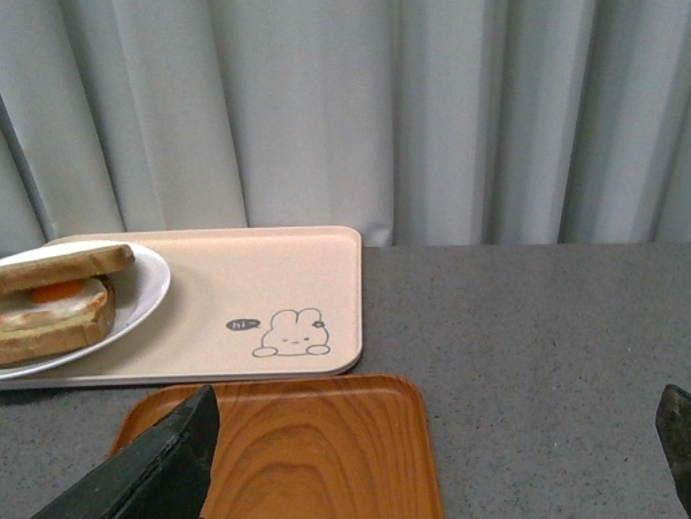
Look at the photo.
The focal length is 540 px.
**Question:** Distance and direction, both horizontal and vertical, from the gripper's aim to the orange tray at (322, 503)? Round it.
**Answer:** Left 5 centimetres, then down 23 centimetres.

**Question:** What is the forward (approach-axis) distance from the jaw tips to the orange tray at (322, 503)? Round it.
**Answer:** About 15 centimetres.

